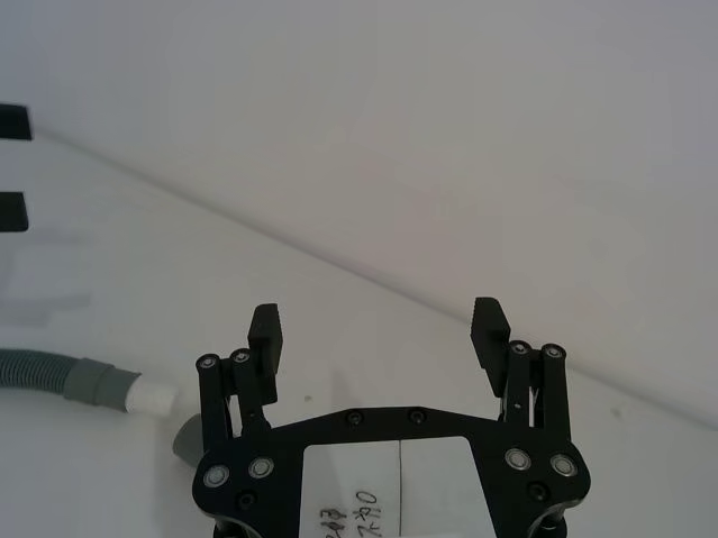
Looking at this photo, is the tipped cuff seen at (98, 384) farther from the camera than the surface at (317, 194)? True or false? false
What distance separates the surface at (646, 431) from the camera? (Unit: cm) 37.3 centimeters
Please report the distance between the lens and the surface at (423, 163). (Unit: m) 0.385 meters
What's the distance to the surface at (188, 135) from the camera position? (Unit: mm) 449 millimeters
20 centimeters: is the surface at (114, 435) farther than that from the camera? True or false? true
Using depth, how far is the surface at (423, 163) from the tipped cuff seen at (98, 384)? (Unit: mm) 295 millimeters
